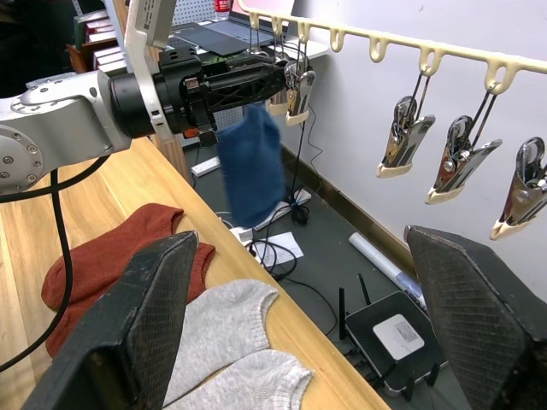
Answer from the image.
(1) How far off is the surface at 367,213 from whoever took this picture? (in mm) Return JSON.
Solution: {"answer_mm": 1228}
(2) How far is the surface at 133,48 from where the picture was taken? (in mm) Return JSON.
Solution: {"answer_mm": 220}
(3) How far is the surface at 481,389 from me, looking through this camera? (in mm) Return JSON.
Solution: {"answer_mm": 70}
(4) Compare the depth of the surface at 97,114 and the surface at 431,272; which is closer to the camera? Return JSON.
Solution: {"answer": "surface at 431,272"}
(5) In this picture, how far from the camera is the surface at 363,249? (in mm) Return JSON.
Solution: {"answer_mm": 1174}
